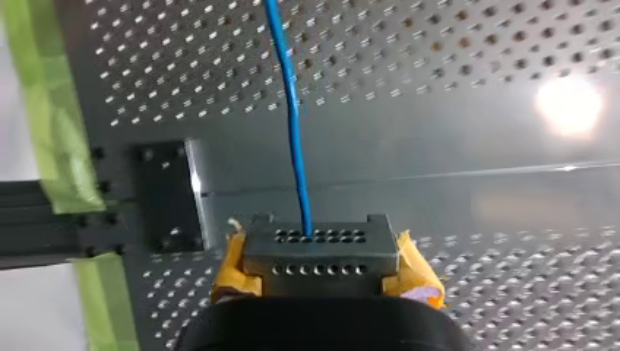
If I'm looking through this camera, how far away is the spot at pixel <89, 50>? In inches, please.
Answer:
14.5 in
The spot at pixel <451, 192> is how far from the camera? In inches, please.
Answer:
14.0 in
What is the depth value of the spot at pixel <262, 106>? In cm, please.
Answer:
36.0 cm
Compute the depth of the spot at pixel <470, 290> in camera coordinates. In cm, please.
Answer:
36.9 cm
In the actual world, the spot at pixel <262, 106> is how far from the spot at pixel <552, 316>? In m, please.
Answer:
0.294 m
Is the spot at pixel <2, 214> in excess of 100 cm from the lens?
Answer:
no
